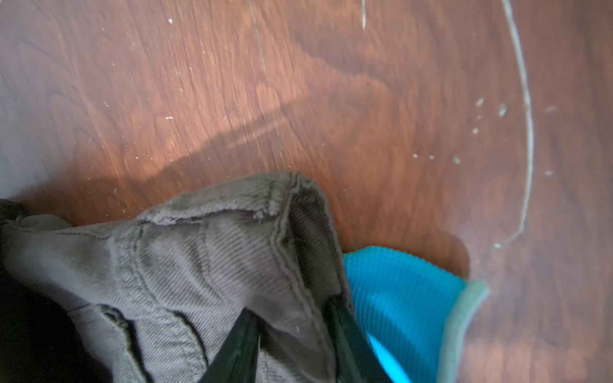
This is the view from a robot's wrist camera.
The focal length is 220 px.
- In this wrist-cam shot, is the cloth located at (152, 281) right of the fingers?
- nope
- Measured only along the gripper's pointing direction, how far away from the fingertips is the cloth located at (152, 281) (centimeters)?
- Roughly 0.6 centimeters.
